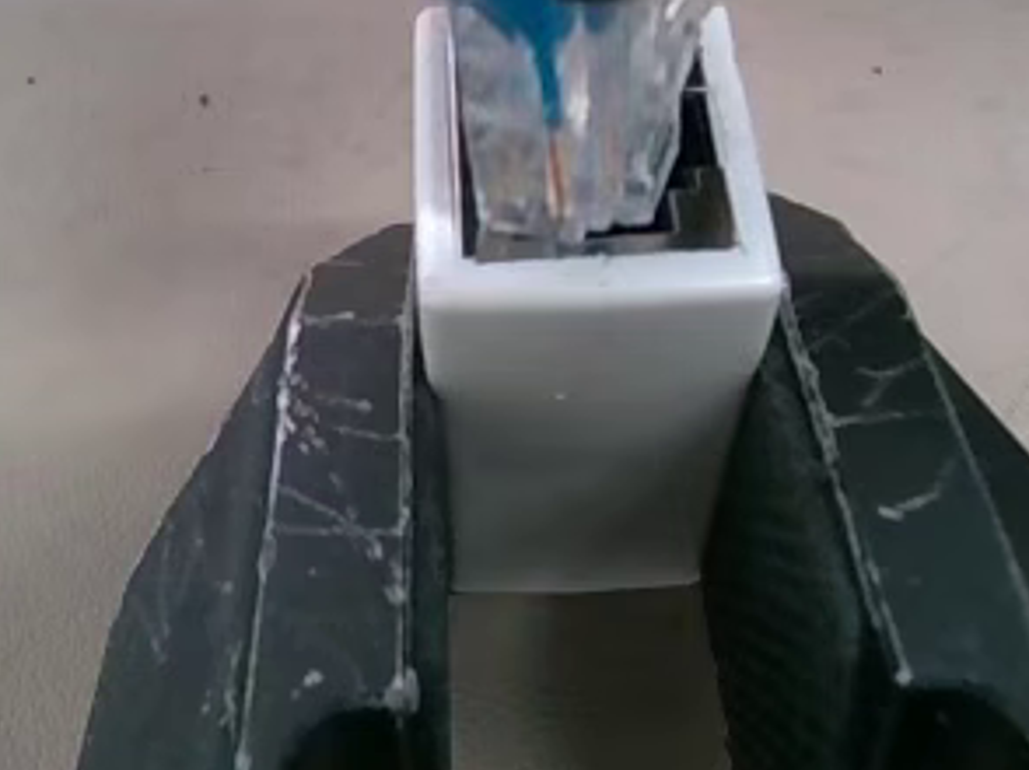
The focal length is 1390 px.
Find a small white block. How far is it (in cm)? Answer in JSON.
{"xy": [589, 376], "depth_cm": 7.3}
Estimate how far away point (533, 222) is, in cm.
7.1
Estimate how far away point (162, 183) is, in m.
0.106
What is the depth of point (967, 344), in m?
0.093
